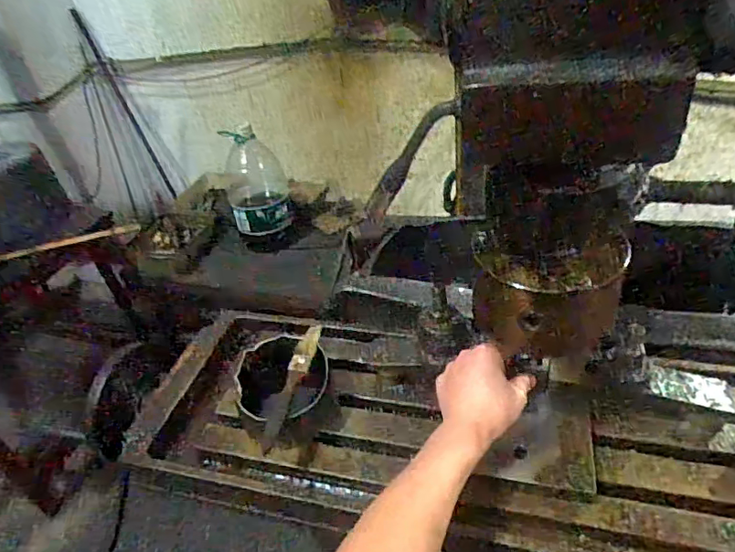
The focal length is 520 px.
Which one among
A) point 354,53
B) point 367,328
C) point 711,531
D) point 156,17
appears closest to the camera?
point 711,531

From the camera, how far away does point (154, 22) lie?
1.739 meters

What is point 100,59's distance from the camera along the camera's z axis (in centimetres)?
178.8

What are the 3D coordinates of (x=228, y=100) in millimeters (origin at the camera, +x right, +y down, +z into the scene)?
(-504, -633, 1887)

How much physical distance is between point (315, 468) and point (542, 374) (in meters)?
0.245

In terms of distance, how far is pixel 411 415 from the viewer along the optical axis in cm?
58.3

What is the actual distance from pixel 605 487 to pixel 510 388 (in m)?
0.122

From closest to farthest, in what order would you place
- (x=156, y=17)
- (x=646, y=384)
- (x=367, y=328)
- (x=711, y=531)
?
(x=711, y=531), (x=646, y=384), (x=367, y=328), (x=156, y=17)

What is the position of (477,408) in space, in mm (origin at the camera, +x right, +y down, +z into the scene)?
(93, 112, 439)

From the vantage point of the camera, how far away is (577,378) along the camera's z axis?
519 mm

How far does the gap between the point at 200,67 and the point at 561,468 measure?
178.9 cm

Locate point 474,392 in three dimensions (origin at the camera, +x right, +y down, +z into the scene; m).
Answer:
(0.094, 0.101, 0.455)

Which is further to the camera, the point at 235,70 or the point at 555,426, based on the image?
the point at 235,70

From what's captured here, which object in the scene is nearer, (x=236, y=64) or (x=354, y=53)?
(x=354, y=53)

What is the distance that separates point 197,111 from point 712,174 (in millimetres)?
1662

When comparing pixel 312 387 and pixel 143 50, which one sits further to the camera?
pixel 143 50

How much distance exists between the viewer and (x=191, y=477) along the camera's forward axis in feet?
1.518

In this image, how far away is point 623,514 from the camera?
0.447 m

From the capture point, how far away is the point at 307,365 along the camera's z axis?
1.824ft

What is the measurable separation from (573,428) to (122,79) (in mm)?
1922

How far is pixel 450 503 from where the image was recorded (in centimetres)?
39.1

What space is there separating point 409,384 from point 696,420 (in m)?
0.285

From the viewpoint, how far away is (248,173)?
148.5cm
